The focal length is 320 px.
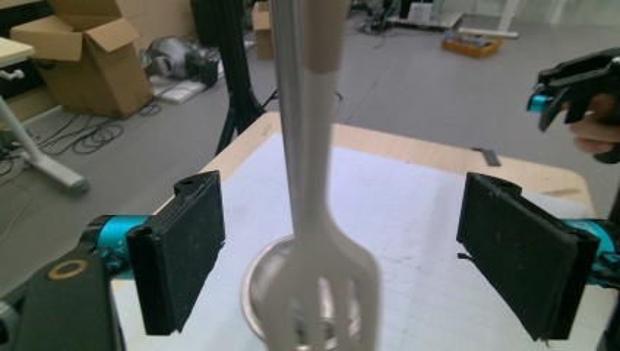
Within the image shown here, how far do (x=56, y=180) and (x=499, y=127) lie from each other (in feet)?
7.49

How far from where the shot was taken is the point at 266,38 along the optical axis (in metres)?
2.53

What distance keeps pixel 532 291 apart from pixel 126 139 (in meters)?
2.01

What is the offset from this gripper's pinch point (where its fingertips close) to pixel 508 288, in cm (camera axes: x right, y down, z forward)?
(3.9, 2.2, -3.4)

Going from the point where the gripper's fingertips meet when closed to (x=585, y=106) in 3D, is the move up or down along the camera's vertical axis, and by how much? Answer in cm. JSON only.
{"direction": "up", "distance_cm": 6.8}

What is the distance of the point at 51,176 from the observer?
144.3 centimetres

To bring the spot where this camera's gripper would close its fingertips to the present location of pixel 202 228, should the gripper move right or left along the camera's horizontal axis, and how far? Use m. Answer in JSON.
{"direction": "left", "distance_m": 0.039}

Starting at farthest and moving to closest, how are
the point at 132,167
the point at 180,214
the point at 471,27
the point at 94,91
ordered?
1. the point at 471,27
2. the point at 94,91
3. the point at 132,167
4. the point at 180,214

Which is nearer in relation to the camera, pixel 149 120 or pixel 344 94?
pixel 149 120

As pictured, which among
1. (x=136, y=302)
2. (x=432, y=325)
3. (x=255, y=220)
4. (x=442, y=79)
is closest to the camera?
(x=432, y=325)

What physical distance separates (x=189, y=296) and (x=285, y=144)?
0.513 ft

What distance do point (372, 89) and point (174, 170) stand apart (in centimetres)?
137.7

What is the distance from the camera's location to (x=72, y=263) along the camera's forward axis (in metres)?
0.06

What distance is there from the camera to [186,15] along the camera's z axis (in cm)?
271.9

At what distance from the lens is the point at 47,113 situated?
2.03 meters

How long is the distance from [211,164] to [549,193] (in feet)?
1.79

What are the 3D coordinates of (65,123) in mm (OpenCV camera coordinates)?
(-1488, -309, 1916)

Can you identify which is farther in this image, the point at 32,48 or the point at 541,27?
the point at 541,27

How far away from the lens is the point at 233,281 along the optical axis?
36.6cm

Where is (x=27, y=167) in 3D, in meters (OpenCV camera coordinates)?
(-1.419, -0.034, 1.580)

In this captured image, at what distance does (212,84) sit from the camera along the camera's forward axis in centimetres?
220.9

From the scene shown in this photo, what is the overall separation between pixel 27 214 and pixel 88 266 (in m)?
1.72

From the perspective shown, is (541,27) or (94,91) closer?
(94,91)

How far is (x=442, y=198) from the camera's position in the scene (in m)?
0.46

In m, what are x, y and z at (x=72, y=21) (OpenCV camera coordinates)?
(-1.385, -0.897, 1.839)

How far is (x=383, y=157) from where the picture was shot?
53.8cm

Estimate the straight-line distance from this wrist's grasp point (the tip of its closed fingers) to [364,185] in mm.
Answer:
382
